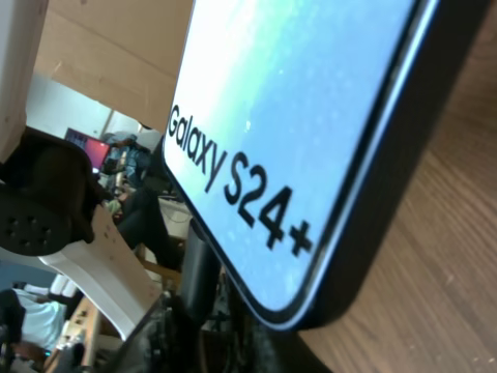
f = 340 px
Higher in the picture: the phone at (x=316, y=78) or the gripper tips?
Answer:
the phone at (x=316, y=78)
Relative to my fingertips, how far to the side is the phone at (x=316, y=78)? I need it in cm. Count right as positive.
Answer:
1.2
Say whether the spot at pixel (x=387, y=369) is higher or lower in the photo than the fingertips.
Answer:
lower
